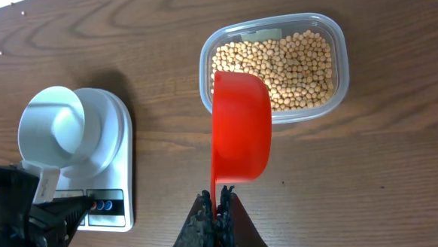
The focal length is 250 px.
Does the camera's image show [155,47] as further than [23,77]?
No

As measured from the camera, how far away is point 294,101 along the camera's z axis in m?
0.281

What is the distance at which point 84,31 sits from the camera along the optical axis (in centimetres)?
45.0

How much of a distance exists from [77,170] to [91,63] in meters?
0.196

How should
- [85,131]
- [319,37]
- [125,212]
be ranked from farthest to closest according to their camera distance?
[125,212]
[85,131]
[319,37]

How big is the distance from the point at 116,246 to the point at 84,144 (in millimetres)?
167

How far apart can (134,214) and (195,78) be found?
0.225 metres

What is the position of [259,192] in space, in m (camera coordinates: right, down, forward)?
(0.053, 0.090, 0.321)

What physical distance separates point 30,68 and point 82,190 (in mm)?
291

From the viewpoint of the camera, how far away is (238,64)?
0.298 metres

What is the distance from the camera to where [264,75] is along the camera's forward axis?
292 mm

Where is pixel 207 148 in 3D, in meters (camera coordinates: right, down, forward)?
(-0.016, 0.036, 0.349)

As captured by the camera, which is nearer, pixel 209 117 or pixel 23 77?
pixel 209 117

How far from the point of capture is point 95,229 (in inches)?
14.12

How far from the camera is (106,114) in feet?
1.169

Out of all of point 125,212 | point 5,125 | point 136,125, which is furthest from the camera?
point 5,125

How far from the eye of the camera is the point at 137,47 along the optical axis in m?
0.412

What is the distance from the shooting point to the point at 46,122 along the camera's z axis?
0.365 meters

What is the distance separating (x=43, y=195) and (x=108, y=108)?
14.4cm

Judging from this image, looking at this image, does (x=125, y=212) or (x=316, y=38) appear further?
(x=125, y=212)

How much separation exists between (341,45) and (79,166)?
0.375 m

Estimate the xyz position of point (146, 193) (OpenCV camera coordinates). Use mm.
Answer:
(-109, 105, 362)

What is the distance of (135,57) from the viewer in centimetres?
40.9
